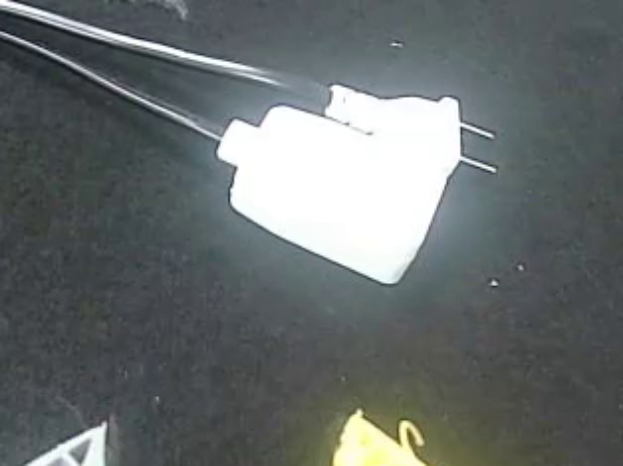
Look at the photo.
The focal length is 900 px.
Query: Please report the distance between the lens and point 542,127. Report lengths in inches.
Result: 11.0 in.
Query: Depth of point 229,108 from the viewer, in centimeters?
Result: 25.2 cm.
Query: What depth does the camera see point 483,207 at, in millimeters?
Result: 257 mm.
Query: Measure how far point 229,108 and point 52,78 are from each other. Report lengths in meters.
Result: 0.049 m.
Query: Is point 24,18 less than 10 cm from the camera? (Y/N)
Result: N.
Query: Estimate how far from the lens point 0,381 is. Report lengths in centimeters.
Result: 19.1 cm.
